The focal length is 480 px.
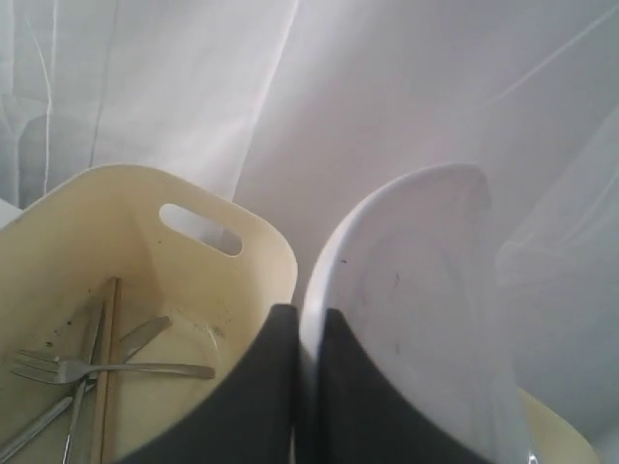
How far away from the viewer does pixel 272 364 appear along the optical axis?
8.7 centimetres

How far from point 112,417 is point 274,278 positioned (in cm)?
15.3

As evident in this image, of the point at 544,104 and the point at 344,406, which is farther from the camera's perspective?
the point at 544,104

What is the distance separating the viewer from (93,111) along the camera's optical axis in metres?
0.493

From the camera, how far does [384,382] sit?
8.3 cm

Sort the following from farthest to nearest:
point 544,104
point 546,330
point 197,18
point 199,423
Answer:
point 546,330
point 197,18
point 544,104
point 199,423

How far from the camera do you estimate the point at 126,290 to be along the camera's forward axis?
17.08 inches

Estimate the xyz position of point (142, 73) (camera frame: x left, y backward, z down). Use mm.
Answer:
(156, -452, -131)

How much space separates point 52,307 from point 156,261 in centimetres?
8.8

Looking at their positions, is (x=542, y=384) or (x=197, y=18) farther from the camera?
(x=542, y=384)

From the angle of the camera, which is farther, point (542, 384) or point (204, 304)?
point (542, 384)

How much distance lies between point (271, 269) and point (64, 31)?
30.3 centimetres

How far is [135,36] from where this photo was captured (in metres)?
0.433

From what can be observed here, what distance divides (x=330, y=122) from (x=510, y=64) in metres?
0.143

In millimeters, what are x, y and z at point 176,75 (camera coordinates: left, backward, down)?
(121, -439, -126)

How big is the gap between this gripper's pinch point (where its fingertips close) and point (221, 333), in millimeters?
331

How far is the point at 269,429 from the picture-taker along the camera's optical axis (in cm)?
6.6

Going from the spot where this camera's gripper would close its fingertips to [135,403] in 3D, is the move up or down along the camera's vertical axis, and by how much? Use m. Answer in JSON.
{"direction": "down", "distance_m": 0.113}

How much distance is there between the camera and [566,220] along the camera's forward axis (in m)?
0.394

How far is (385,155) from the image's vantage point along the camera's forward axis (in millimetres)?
405

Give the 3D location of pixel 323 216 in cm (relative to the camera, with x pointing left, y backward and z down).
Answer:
(-1.5, -46.1, 0.3)

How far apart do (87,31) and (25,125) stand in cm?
14.7

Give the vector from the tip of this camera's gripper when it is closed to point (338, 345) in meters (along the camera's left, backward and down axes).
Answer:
(-0.007, 0.026, -0.006)

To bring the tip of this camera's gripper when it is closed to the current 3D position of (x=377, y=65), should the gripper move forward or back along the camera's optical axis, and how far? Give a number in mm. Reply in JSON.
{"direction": "forward", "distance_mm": 245}

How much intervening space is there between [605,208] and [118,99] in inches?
17.61

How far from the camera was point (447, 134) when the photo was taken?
0.378 meters

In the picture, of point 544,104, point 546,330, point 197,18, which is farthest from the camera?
point 546,330
